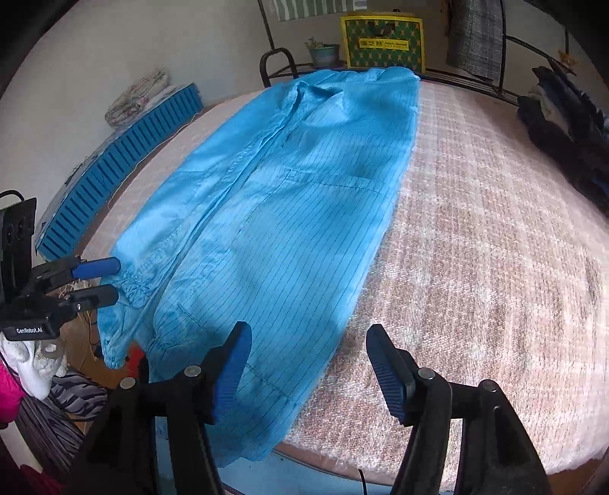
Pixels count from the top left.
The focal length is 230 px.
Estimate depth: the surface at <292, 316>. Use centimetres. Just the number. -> 13.6
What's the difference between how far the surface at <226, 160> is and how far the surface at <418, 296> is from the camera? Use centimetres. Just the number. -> 12.7
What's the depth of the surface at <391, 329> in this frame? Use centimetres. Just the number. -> 12.7
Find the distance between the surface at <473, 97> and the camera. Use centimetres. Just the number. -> 30.0
